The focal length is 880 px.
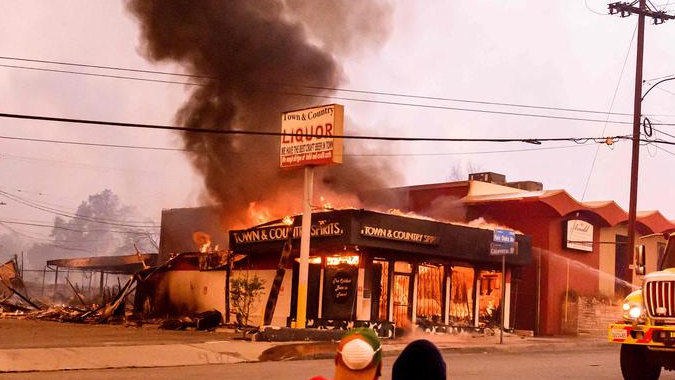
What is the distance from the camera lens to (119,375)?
50.1 feet

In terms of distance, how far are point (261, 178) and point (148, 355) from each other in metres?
17.7

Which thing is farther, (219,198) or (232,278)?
(219,198)

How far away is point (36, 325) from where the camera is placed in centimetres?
2984

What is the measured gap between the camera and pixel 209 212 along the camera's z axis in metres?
40.8

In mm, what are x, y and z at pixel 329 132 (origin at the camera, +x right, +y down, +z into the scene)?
(-235, -1597, 24454)

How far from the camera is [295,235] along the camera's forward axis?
28398mm

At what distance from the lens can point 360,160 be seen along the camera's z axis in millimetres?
38823

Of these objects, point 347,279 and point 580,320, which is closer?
point 347,279

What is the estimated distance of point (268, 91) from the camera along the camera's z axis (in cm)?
3565

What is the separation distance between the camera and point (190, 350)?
2008 cm

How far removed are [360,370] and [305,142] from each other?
21456mm

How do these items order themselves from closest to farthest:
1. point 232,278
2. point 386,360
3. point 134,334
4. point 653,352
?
point 653,352 < point 386,360 < point 134,334 < point 232,278

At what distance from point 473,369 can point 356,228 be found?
1047 cm

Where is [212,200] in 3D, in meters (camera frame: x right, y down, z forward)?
(-5.53, 0.47, 38.63)

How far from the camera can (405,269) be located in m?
30.5

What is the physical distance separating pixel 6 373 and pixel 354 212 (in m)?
13.8

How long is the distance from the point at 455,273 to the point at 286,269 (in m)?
7.10

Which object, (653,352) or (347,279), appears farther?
(347,279)

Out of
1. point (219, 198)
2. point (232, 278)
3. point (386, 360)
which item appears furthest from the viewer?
point (219, 198)

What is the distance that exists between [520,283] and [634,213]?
250 inches

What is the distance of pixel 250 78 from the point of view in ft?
116

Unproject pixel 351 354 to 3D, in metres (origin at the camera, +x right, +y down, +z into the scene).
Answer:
(0.05, 0.67, 3.65)
